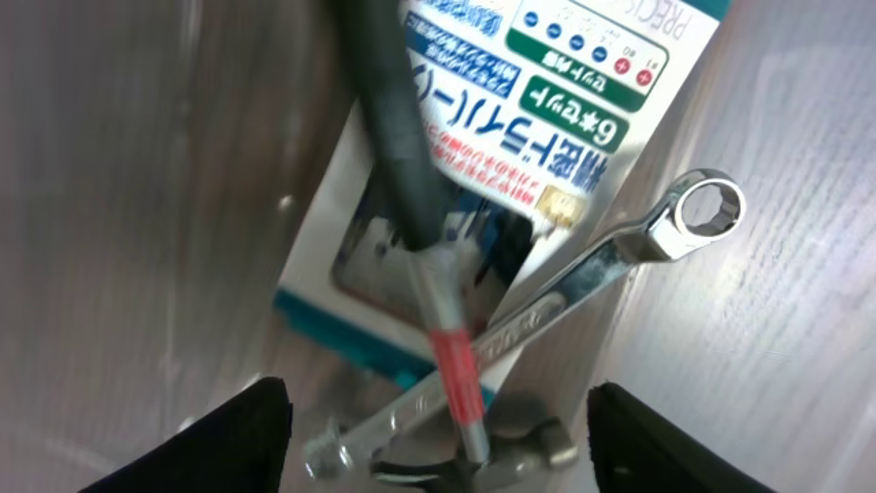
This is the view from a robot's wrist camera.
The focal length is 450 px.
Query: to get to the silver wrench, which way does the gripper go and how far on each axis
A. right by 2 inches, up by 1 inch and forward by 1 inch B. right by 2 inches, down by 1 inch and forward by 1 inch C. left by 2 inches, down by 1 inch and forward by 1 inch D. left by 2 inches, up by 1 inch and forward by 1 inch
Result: A.
